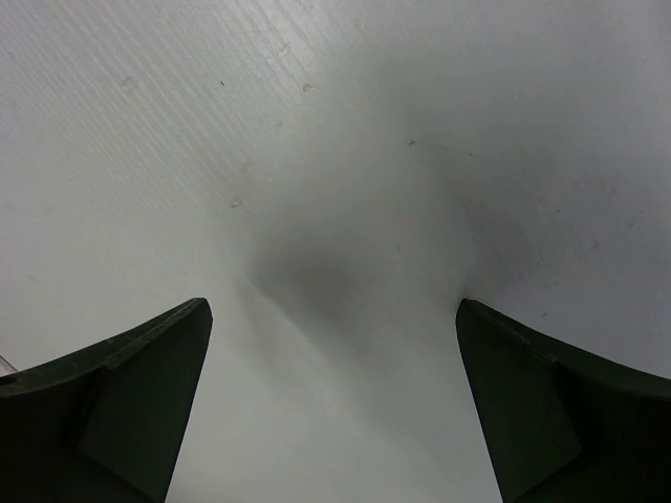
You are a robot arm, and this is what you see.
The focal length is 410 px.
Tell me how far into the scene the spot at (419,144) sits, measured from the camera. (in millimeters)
125
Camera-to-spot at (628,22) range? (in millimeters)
98
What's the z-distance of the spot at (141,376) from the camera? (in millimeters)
98
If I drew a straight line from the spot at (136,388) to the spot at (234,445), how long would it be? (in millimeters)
165
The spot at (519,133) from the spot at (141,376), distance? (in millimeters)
119
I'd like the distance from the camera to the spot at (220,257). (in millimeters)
168
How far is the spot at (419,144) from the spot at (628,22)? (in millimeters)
57
